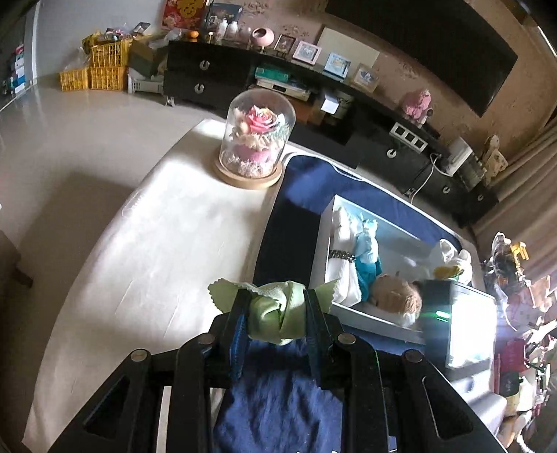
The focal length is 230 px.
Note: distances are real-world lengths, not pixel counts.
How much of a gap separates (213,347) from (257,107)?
1.038 ft

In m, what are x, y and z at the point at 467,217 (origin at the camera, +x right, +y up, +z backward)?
(1.444, 0.094, -1.280)

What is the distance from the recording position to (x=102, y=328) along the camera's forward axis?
0.169m

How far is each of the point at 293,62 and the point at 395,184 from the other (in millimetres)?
913

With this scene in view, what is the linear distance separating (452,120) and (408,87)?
1.408 feet

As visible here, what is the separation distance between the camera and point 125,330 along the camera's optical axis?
0.590 feet

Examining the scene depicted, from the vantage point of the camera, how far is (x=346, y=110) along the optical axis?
116.1cm

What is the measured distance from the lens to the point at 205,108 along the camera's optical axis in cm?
120.7

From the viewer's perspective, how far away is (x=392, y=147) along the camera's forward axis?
1078 mm

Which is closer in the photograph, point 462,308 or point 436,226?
point 462,308

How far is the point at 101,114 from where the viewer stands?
3.181 ft

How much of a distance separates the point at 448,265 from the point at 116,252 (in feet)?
1.562

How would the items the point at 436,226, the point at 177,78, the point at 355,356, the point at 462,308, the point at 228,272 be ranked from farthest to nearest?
the point at 177,78, the point at 436,226, the point at 228,272, the point at 462,308, the point at 355,356

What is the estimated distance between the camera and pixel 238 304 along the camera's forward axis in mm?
99

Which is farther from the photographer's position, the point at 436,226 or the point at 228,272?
the point at 436,226

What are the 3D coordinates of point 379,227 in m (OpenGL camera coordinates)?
(0.167, 0.000, -0.349)

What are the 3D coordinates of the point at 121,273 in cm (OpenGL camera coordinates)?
(-18.3, -5.1, -21.3)

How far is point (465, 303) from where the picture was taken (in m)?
0.097

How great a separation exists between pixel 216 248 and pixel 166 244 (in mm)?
64

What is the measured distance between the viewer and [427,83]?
41.25 inches

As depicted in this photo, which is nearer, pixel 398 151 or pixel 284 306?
pixel 284 306

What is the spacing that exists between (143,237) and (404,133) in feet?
4.153

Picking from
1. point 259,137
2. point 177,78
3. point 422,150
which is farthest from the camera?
point 422,150
